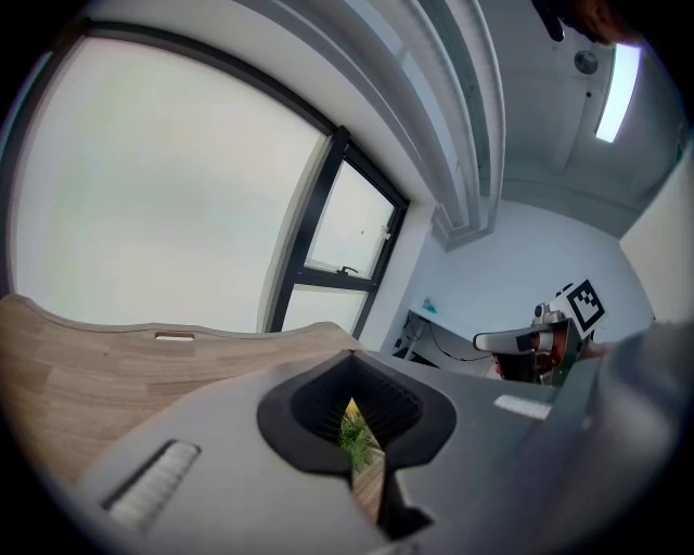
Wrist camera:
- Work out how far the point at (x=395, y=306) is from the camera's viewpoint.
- about 144.3 centimetres
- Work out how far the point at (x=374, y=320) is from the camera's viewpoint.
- about 155.0 centimetres
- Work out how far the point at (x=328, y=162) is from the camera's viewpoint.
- about 79.0 centimetres
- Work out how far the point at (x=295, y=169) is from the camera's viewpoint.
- about 79.0 centimetres
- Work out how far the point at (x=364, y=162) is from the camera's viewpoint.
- about 98.1 centimetres
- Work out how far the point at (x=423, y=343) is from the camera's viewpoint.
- about 202.8 centimetres
